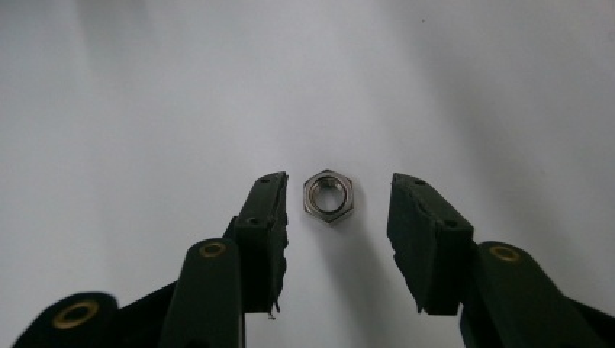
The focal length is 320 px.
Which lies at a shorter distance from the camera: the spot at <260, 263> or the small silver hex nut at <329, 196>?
The spot at <260, 263> is closer.
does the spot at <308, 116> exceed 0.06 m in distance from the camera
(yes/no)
yes
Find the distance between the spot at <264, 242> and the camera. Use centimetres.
About 7.2 cm.
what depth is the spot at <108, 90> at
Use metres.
0.174 m or so.
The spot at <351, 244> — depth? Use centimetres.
The camera is 13.4 cm from the spot at <351, 244>.
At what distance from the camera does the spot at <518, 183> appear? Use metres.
Maybe 0.133 m.
